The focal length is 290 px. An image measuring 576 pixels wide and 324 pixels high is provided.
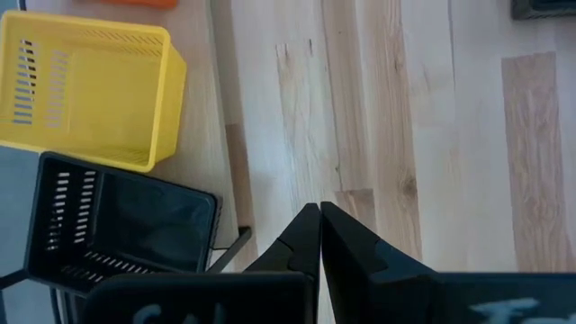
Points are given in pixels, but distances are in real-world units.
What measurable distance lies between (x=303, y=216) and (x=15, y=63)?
31.0 centimetres

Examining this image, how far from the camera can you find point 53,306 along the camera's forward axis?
36.2cm

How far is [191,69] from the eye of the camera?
28.4 cm

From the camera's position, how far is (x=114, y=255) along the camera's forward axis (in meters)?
0.297

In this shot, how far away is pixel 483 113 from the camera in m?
0.285

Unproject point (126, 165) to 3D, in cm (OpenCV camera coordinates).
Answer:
(-13.2, 0.0, 23.2)

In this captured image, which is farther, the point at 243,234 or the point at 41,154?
the point at 243,234

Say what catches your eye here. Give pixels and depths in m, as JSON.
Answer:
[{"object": "yellow basket", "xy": [85, 90], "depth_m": 0.298}]

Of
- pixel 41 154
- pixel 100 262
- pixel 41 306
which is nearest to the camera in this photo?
pixel 41 154

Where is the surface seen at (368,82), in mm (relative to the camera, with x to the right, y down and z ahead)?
(80, -85, 301)

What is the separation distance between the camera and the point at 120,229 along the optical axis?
0.982ft

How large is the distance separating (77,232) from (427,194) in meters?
0.352

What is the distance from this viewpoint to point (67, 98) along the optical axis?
0.293 meters

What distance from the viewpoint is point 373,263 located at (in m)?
0.062

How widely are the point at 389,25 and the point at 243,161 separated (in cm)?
20.8

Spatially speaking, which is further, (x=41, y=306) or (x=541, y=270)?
(x=41, y=306)

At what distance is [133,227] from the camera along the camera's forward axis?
11.76 inches

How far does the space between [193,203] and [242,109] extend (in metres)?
0.114
